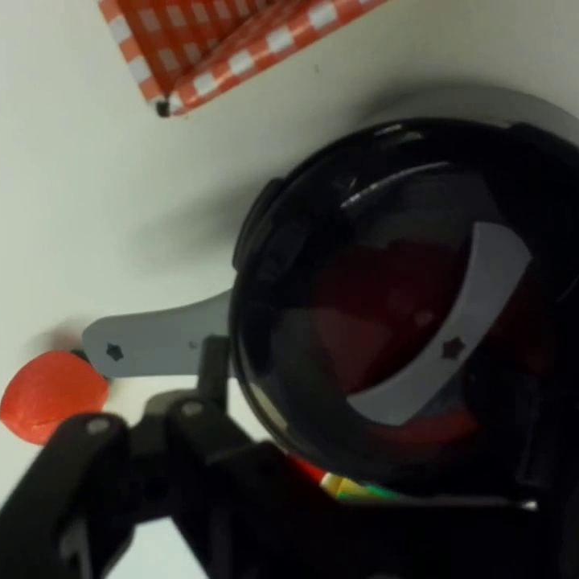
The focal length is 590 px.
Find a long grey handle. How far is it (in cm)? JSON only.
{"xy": [137, 344], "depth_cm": 21.4}
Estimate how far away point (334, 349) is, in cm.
16.8
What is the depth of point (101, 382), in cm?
31.6
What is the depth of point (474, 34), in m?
0.199
